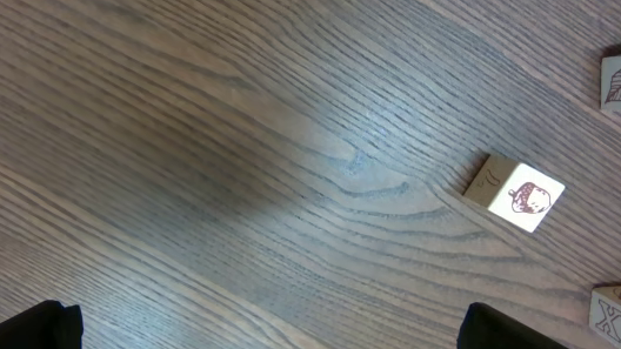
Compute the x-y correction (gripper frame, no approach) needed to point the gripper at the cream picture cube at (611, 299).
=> Right by 224 mm and down by 94 mm
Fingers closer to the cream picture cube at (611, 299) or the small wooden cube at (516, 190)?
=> The small wooden cube
